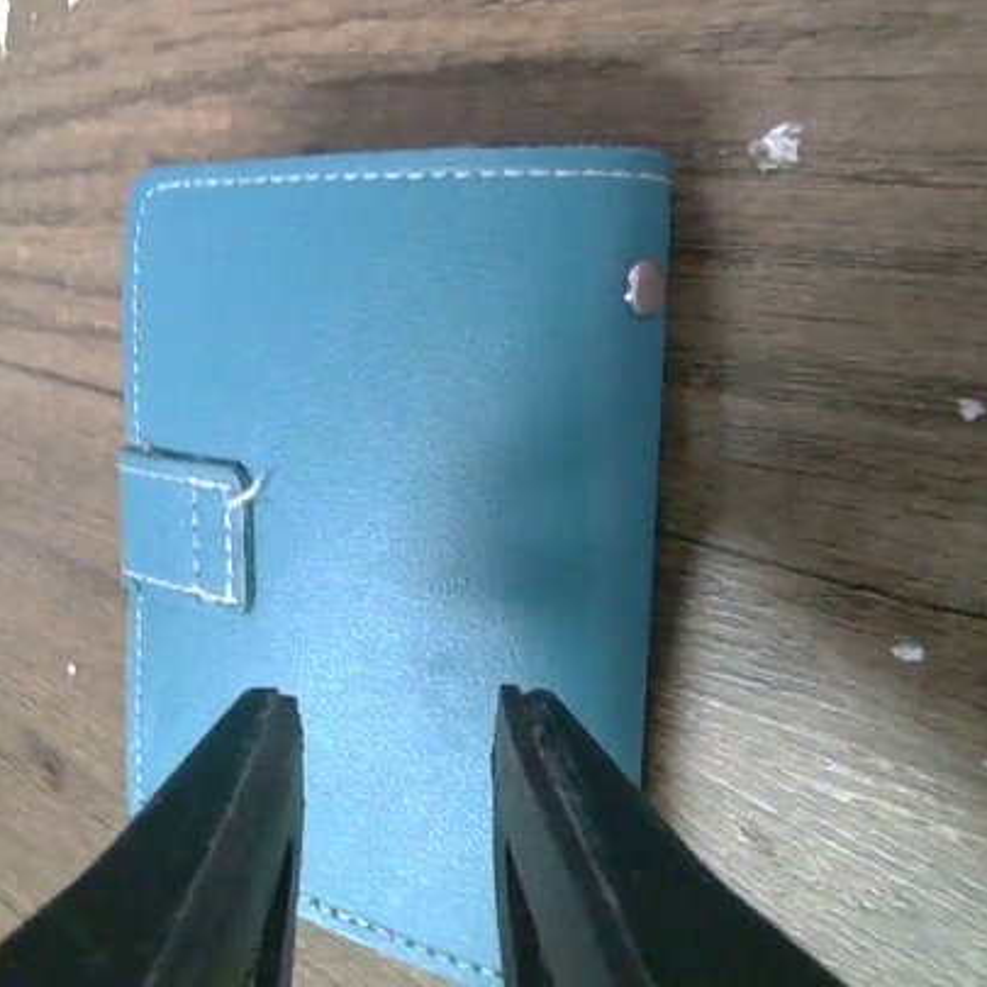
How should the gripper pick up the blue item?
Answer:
Gently, by an edge
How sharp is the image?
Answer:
Slightly soft and grainy
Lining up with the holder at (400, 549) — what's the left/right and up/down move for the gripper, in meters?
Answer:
Right: 0.000 metres / up: 0.005 metres.
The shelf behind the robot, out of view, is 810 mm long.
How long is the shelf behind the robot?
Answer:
The shelf behind the robot is 810 mm long.
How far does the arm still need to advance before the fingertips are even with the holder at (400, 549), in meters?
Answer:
0.027 metres.
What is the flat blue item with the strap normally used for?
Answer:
It looks like a cover or wallet, normally used to hold and protect things like cards, papers or a small notebook.
